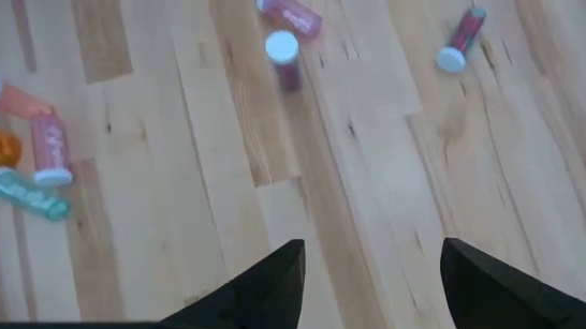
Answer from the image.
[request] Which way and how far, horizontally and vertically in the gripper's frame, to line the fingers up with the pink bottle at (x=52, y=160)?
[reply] Move 27.2 centimeters to the left and 2.3 centimeters down.
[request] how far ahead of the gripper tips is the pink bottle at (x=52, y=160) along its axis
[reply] Around 20.2 centimeters to go.
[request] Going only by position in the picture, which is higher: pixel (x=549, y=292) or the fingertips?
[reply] In the picture, the fingertips appear higher than pixel (x=549, y=292).
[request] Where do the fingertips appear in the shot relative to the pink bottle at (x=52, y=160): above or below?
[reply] The fingertips appear below the pink bottle at (x=52, y=160) in the shot.
